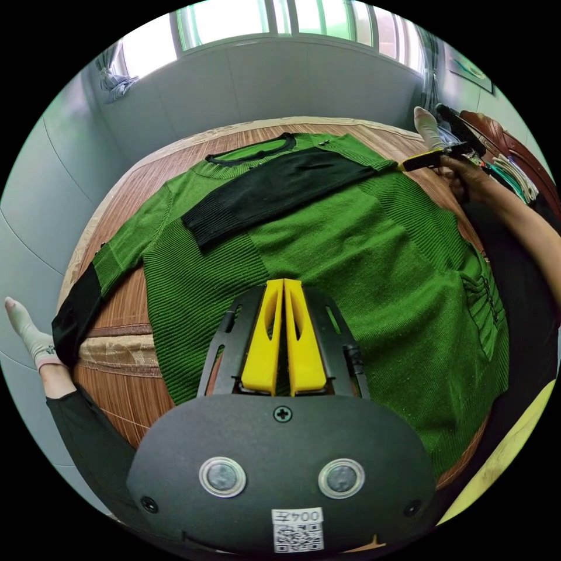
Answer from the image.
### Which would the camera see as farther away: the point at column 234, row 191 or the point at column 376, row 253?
Depth comparison of the point at column 234, row 191 and the point at column 376, row 253: the farther is the point at column 234, row 191.

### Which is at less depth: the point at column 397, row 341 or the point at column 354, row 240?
In the comparison between the point at column 397, row 341 and the point at column 354, row 240, the closer to the camera is the point at column 397, row 341.

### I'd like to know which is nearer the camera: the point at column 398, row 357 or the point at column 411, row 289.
Checking the point at column 398, row 357 against the point at column 411, row 289, the one with less depth is the point at column 398, row 357.

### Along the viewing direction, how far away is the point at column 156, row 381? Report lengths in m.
Along the camera's viewing axis, the point at column 156, row 381 is 0.144 metres out.

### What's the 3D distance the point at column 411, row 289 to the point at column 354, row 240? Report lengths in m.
As the crow flies, the point at column 411, row 289 to the point at column 354, row 240 is 0.095 metres.

